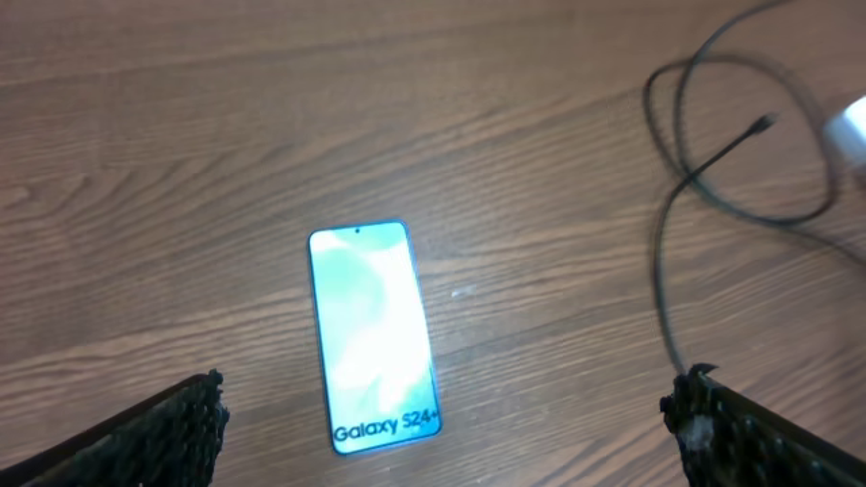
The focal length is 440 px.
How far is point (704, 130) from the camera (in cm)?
42.5
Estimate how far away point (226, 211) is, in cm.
32.9
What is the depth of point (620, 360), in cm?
34.4
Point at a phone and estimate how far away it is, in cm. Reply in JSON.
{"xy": [374, 340], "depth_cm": 31.6}
